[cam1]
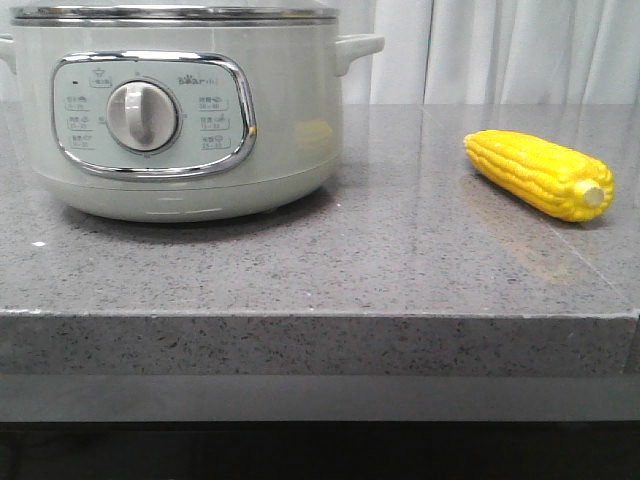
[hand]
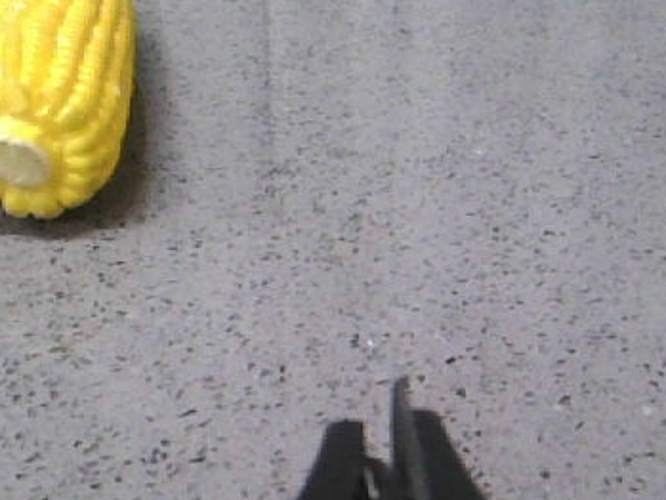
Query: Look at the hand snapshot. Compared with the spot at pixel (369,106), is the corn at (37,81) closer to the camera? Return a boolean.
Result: true
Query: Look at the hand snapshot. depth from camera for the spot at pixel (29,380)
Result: ~221 millimetres
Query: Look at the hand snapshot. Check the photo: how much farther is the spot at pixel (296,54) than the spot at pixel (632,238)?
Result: ~112 millimetres
